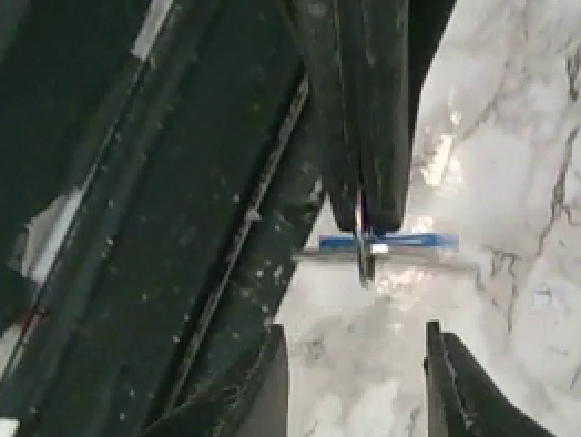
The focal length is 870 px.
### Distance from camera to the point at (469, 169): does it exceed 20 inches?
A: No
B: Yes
A: No

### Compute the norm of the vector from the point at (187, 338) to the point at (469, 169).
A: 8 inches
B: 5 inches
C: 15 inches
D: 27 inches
B: 5 inches

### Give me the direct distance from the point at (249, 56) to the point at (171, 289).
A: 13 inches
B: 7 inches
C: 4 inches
C: 4 inches

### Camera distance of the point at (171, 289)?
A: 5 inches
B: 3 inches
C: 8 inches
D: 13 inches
D: 13 inches

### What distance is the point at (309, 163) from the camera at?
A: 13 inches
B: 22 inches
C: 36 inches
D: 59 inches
A: 13 inches

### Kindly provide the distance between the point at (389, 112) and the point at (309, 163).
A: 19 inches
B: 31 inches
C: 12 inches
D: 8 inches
D: 8 inches

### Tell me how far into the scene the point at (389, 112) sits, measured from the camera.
5 inches.

